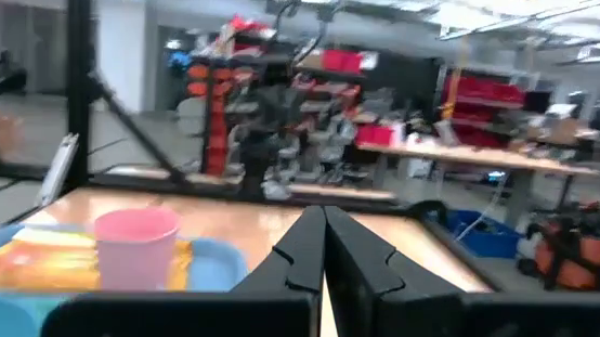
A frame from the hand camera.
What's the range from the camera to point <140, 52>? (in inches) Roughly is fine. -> ~172 in
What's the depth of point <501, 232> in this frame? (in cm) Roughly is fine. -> ~273 cm
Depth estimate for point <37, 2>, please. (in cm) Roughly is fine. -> ~408 cm
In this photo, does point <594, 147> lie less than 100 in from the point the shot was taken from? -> no
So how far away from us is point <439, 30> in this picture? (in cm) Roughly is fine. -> ~429 cm
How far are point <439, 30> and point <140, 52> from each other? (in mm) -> ~3756 mm
